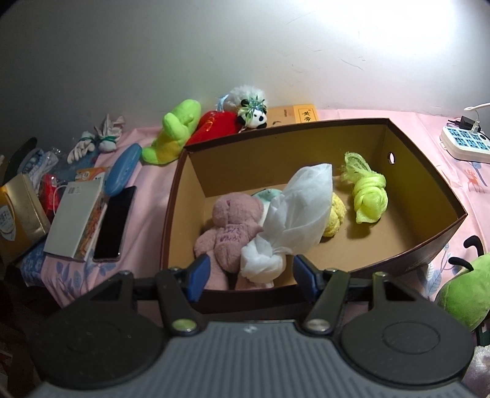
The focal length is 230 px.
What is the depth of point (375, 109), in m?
0.52
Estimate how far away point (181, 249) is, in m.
0.24
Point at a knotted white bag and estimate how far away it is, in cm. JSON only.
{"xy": [294, 214], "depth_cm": 22.5}
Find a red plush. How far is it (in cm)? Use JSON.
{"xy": [214, 125], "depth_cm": 46.2}
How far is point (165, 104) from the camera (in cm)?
56.5
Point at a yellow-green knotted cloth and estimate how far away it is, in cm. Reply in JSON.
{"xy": [367, 193], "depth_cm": 29.5}
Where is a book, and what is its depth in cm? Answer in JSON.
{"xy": [75, 220], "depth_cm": 41.7}
